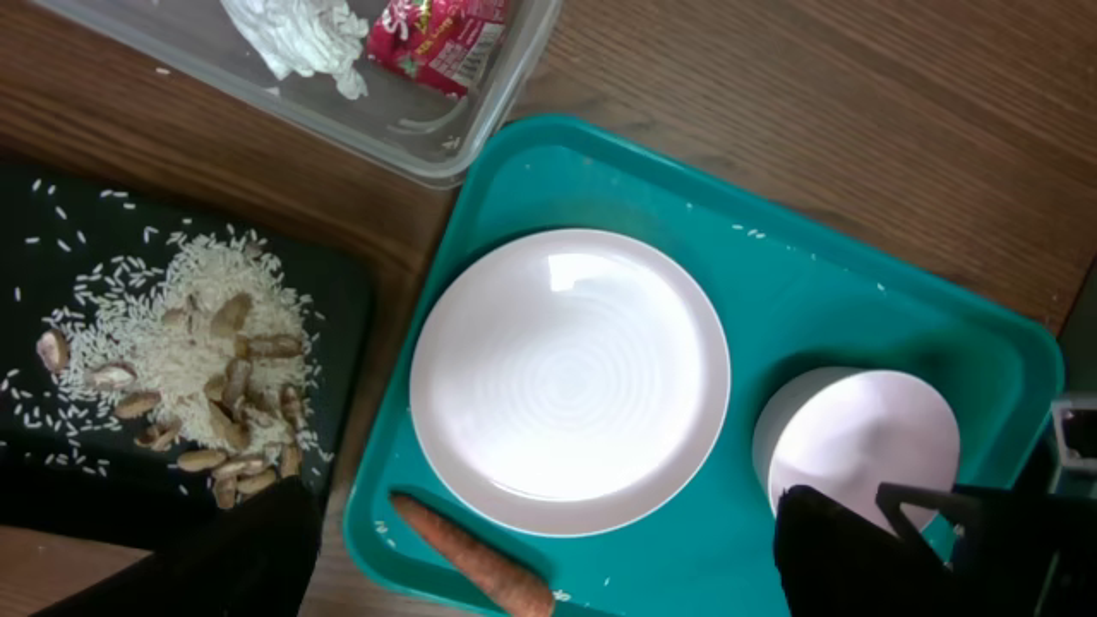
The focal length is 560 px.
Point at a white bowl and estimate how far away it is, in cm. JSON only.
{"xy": [573, 365], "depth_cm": 33.7}
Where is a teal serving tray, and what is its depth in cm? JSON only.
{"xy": [820, 302], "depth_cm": 35.0}
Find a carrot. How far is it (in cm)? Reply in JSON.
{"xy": [508, 583], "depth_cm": 34.1}
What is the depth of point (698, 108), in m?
0.32
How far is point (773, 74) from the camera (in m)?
0.32
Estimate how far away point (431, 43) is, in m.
0.27
